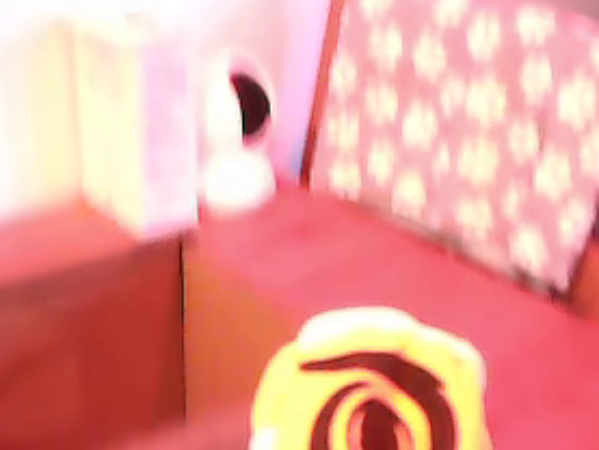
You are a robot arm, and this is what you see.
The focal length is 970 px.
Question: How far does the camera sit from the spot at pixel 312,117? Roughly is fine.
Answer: 87 cm

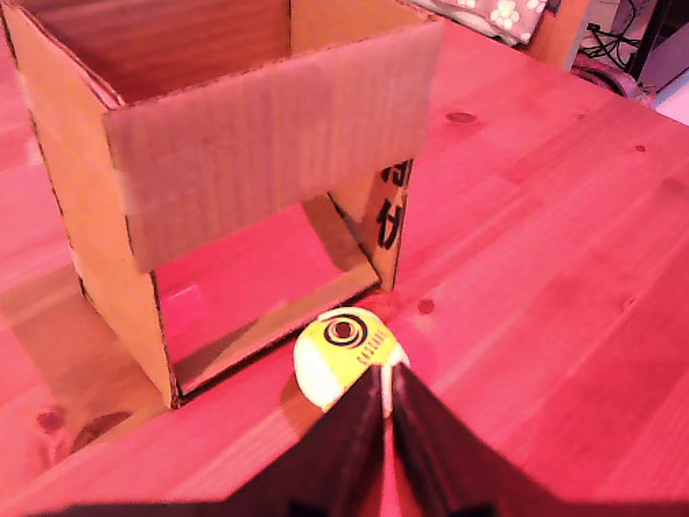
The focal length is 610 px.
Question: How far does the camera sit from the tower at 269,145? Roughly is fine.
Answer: 25 cm

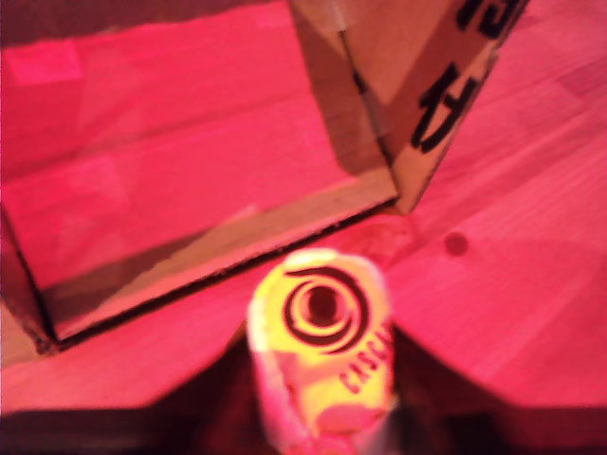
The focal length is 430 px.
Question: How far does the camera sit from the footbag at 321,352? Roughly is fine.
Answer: 9 cm

